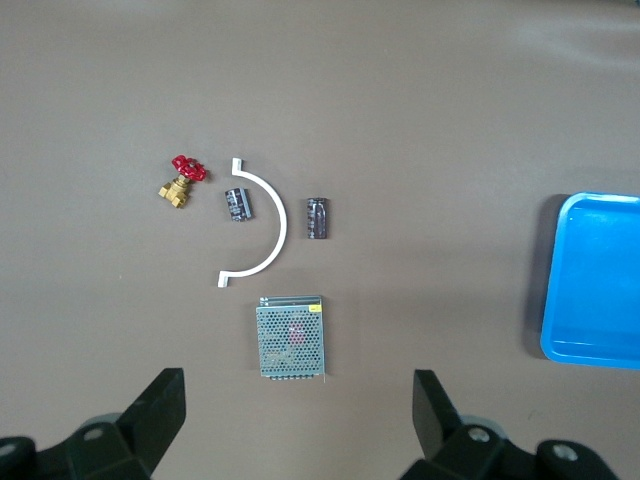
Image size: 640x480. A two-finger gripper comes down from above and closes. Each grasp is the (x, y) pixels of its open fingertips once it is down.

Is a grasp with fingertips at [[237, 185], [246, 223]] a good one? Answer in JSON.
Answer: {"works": true}

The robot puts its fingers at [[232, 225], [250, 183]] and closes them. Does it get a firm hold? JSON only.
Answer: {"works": true}

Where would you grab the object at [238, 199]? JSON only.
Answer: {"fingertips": [[225, 208], [256, 200]]}

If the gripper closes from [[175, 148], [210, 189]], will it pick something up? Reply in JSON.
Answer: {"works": true}

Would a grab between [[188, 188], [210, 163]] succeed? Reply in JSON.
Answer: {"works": true}

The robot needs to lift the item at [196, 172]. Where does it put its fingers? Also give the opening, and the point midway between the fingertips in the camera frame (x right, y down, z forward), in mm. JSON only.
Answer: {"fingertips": [[182, 179], [202, 159]], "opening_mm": 44, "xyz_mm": [-196, -112, 581]}

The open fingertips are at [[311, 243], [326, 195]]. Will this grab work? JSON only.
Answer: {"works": true}

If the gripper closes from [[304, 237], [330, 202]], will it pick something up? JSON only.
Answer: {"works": false, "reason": "slips"}

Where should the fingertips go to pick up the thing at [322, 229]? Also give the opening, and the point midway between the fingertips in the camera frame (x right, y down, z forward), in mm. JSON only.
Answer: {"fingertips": [[302, 218], [333, 219]], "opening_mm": 49, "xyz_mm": [-8, -38, 601]}

